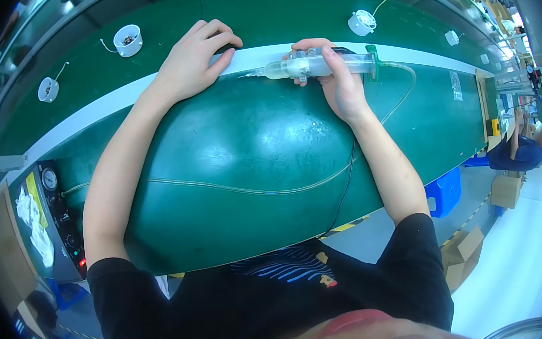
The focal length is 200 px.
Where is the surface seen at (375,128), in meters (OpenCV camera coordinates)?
(0.159, -0.063, 0.275)

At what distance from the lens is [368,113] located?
0.878 feet

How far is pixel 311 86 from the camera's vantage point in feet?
1.001

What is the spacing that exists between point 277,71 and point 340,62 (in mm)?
86

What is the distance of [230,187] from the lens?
30.7cm

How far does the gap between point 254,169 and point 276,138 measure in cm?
5.7

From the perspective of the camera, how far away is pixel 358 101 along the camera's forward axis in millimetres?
247

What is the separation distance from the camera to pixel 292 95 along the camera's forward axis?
11.98 inches

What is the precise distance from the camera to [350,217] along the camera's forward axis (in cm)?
35.2

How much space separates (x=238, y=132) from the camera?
29.7 cm

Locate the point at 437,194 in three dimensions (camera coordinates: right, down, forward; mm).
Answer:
(944, 147, 857)

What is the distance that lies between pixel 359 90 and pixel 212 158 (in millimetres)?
232

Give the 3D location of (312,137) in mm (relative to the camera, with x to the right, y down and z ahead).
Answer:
(66, -51, 319)

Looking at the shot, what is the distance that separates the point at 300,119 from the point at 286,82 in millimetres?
64

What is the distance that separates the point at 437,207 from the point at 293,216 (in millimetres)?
1089

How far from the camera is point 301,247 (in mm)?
398

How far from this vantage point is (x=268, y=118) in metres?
0.303
